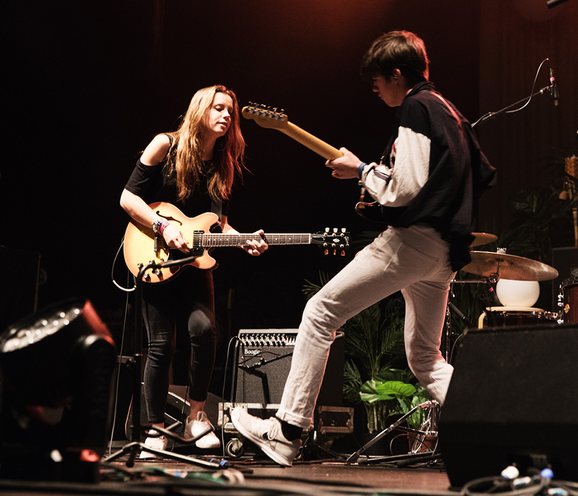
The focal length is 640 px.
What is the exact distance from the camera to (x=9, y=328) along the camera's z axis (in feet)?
5.81

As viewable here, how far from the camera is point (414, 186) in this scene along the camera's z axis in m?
2.51

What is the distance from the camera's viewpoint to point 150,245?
3.64m

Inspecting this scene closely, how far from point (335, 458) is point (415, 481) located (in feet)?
4.91

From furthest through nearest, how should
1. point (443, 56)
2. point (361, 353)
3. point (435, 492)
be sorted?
point (443, 56)
point (361, 353)
point (435, 492)

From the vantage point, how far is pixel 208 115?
370 cm

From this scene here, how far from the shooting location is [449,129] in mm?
2545

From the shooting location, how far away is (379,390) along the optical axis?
5148 millimetres

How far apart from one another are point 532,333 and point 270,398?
2.18 metres

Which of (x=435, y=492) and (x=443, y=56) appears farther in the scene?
(x=443, y=56)

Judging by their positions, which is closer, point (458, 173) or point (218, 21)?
point (458, 173)

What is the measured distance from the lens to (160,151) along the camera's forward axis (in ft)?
11.8

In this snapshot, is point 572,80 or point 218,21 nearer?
point 218,21

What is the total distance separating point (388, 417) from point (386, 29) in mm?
3904

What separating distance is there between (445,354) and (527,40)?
205 inches

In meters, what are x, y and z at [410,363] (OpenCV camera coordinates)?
(0.55, 0.52, 2.86)

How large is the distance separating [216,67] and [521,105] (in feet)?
12.2

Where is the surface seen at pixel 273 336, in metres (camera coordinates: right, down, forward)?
(-0.10, 0.54, 3.94)

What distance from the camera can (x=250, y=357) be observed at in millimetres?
3936

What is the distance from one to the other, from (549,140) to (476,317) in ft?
8.73

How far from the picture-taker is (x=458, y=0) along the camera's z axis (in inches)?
284

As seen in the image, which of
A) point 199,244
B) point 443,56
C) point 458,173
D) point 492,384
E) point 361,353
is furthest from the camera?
point 443,56

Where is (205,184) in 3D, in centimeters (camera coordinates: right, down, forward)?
(-48, -37, 372)
